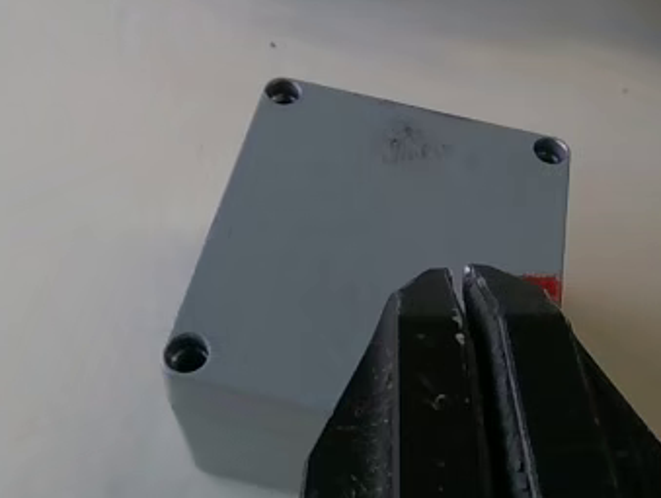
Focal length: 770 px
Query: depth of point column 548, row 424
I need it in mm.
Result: Somewhere near 63 mm.
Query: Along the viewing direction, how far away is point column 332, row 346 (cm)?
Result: Around 14.0 cm.
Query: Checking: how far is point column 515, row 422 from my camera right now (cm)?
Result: Looks like 6.4 cm.
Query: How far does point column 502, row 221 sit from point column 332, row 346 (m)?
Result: Around 0.045 m, point to point.
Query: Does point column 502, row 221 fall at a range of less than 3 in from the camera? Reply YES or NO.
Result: NO.
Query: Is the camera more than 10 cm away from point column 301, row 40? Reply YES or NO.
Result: YES.
